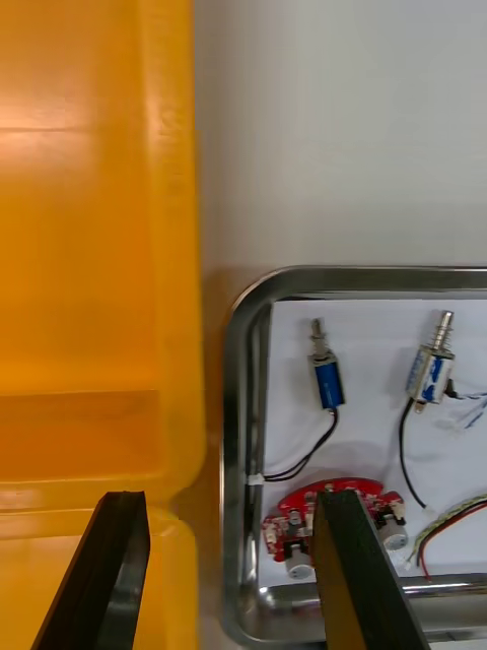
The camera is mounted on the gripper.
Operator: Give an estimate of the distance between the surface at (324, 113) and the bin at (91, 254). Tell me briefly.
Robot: I'd say 13.3 cm.
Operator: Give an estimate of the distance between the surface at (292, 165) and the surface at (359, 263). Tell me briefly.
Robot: I'd say 6.3 cm.
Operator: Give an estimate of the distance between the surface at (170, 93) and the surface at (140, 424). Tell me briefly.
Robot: I'd say 14.7 cm.
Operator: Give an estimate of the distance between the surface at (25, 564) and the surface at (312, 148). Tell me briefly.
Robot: I'd say 30.2 cm.
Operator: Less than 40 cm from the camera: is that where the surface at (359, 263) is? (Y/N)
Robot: Y.
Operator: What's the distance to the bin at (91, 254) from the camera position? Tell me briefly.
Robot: It's roughly 20.0 cm from the lens.
